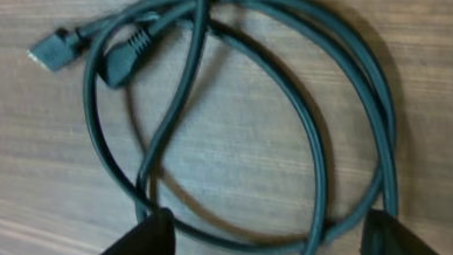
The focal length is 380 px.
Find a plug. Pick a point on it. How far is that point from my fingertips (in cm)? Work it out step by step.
Where the fingertips would meet: at (273, 227), depth ≈ 9.5 cm
Plug: at (56, 52), depth ≈ 17.6 cm
Ahead = object depth − fingertip depth = 17.6 − 9.5 = 8.1 cm
Right of the fingertips ≈ -10.1 cm
Down from the fingertips ≈ -5.2 cm
Distance = √(ahead² + right² + down²) = √(8.1² + (-10.1)² + (-5.2)²) = 14.0 cm
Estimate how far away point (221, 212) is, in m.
0.185
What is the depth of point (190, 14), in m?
0.151
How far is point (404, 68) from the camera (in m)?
0.136
